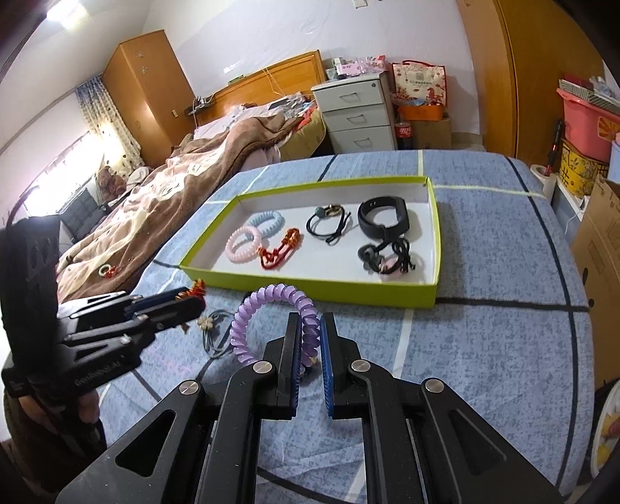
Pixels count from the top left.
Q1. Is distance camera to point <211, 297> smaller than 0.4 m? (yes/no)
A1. Yes

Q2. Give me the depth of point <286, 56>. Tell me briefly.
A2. Depth: 1.33 m.

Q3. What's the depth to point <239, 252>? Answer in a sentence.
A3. The camera is 0.30 m from point <239, 252>.

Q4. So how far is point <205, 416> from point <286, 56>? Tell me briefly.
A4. Close to 2.06 m.

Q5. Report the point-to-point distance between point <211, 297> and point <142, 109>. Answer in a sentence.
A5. It comes to 2.52 m.

